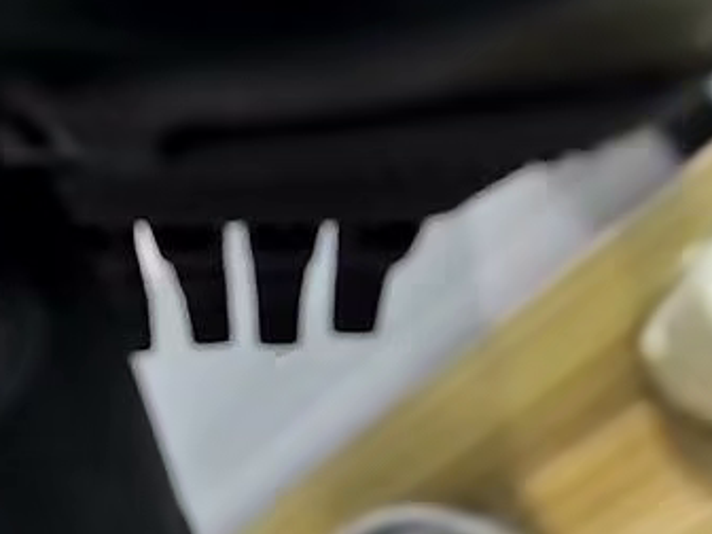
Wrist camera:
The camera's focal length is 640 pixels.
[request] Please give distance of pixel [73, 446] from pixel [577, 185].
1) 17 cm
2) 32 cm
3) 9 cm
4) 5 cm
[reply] 2) 32 cm
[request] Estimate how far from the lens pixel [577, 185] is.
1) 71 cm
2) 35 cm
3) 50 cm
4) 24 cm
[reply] 2) 35 cm
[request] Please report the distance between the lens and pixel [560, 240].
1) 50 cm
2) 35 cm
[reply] 2) 35 cm
